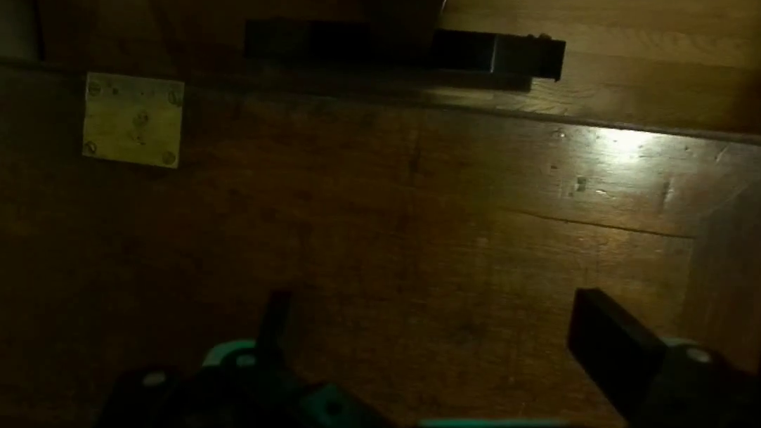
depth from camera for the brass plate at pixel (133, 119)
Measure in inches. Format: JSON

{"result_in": 15.9}

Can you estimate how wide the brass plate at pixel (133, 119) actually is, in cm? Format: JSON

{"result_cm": 7.9}

